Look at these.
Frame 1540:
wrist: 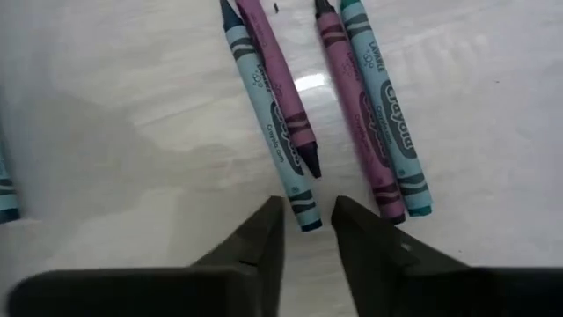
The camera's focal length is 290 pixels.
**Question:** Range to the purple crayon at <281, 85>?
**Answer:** 10.6 cm

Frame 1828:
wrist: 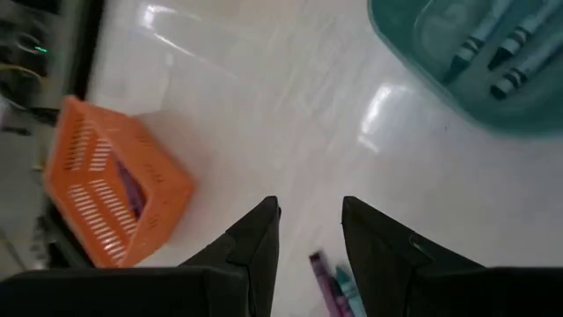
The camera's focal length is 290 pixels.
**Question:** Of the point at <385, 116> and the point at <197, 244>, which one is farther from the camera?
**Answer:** the point at <197, 244>

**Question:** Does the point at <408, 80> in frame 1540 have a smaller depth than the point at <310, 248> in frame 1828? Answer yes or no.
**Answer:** yes

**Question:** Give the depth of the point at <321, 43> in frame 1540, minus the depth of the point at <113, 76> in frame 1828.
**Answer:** -21.7 cm

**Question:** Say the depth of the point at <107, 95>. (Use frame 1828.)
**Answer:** 33.6 cm

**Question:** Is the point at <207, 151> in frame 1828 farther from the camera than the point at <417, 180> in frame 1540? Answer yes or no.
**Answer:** yes

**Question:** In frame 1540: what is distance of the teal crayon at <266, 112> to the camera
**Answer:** 10.6 cm

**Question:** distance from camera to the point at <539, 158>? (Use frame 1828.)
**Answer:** 14.4 cm

